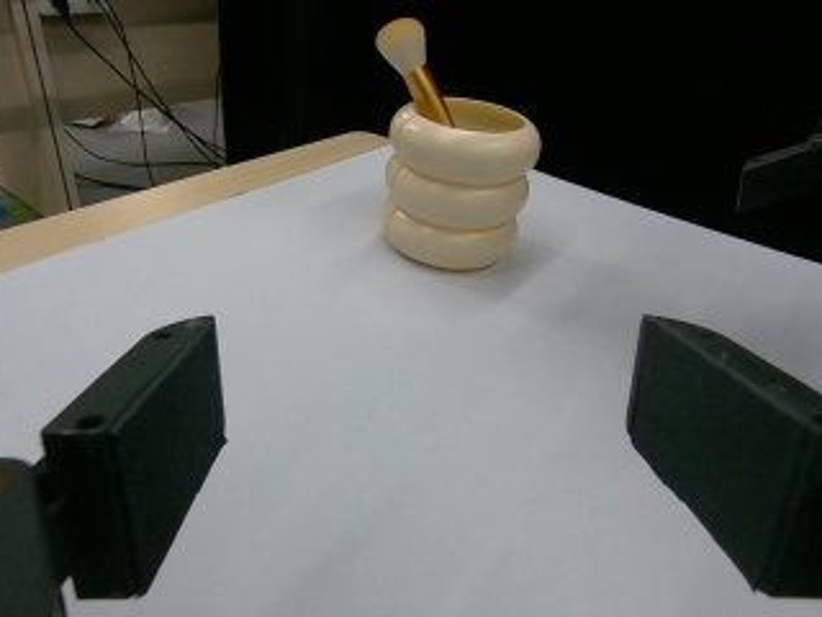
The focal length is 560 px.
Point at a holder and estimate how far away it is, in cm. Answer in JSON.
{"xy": [463, 183], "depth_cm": 35.9}
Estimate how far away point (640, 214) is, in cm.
52.8
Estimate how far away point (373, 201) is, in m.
0.49
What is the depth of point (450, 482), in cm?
25.1
